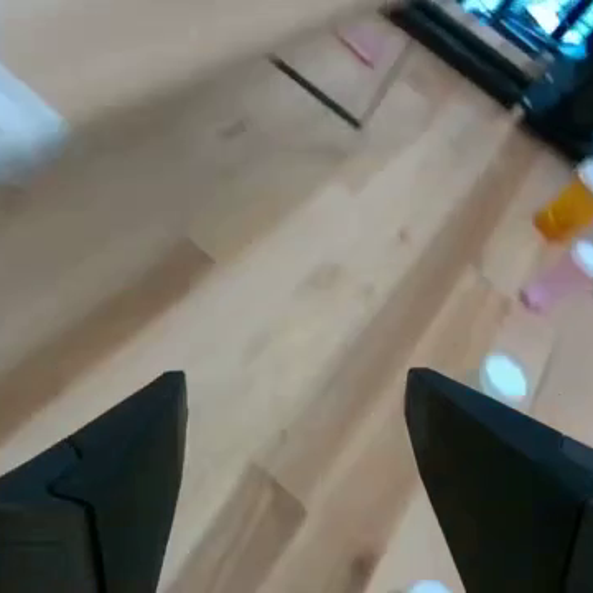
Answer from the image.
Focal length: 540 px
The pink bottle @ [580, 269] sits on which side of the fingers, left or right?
right

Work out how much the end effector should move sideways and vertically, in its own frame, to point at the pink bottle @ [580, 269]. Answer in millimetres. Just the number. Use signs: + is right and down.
235, 56

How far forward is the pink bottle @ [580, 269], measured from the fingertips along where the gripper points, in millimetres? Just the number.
281

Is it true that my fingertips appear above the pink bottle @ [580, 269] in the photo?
no

